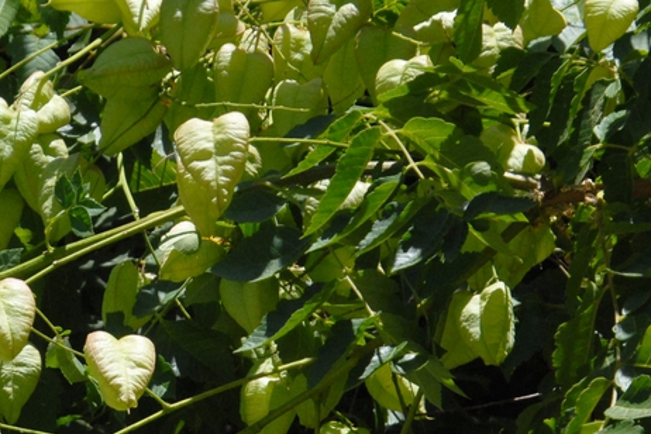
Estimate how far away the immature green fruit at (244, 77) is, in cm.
260.0
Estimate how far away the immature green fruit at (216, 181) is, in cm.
254.0
